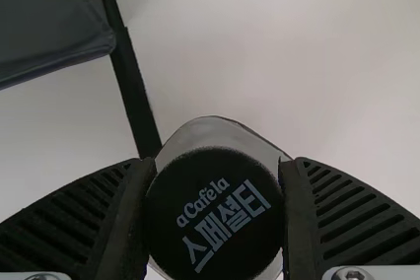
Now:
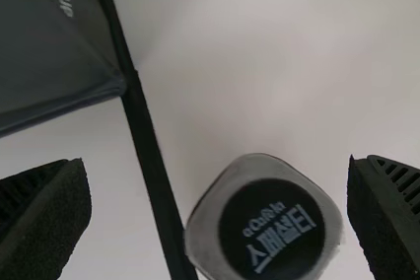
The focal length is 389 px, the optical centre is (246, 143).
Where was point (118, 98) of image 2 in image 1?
[107, 56]
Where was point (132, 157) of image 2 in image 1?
[123, 118]
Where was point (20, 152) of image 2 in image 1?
[3, 112]
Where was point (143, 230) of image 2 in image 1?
hidden
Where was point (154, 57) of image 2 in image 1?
[145, 14]
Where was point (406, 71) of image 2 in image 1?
[405, 33]
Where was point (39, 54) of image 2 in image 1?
[23, 0]
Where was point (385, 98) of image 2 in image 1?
[384, 60]
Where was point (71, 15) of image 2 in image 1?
out of view
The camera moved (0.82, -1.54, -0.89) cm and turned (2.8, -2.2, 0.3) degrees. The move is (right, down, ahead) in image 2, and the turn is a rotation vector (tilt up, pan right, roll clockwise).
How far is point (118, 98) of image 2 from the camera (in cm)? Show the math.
Match in image 1: (107, 56)
Lens distortion: small
Without the rotation = (107, 56) rotated by (-2.8, 2.2, -0.3) degrees = (124, 77)
Disparity in y = 77 - 98 = -21 px
Pixels from centre = 77 - 143 = -66 px
Depth = (focal length * move down - pixels from centre * move ahead) / disparity = (389 * (-1.54) - (-66) * (-0.89)) / (-21) = (-599.06 - 58.74) / (-21) = -657.8 / (-21) = 31.3 cm
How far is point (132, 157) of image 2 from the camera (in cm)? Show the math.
Match in image 1: (123, 118)
Lens distortion: small
Without the rotation = (123, 118) rotated by (-2.8, 2.2, -0.3) degrees = (139, 138)
Disparity in y = 138 - 157 = -19 px
Pixels from centre = 138 - 143 = -5 px
Depth = (focal length * move down - pixels from centre * move ahead) / disparity = (389 * (-1.54) - (-5) * (-0.89)) / (-19) = (-599.06 - 4.45) / (-19) = -603.51 / (-19) = 31.8 cm
